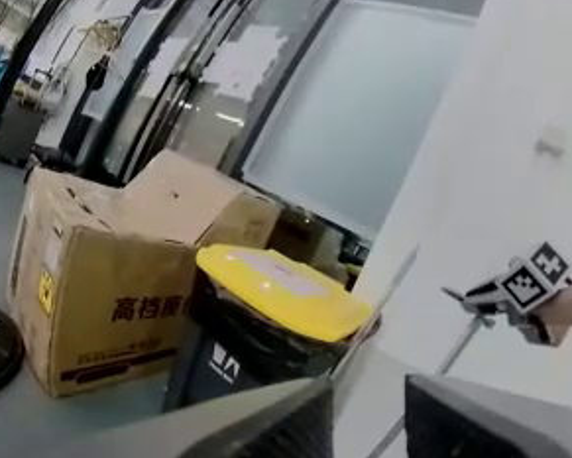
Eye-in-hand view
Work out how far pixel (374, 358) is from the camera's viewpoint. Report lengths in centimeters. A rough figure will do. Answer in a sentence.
In camera coordinates, pixel (374, 358) has a depth of 61 centimeters.

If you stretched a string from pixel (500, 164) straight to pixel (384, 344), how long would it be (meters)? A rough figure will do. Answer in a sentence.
Pixel (384, 344) lies at a distance from pixel (500, 164) of about 0.64 meters.

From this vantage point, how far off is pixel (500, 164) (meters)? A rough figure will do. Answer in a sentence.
Pixel (500, 164) appears at a camera distance of 0.71 meters.

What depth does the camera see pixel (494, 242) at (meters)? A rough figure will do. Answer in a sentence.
Pixel (494, 242) lies at roughly 0.69 meters from the camera.

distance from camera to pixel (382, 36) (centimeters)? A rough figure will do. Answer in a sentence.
Seen from the camera, pixel (382, 36) lies at a depth of 136 centimeters.

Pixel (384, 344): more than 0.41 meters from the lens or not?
yep

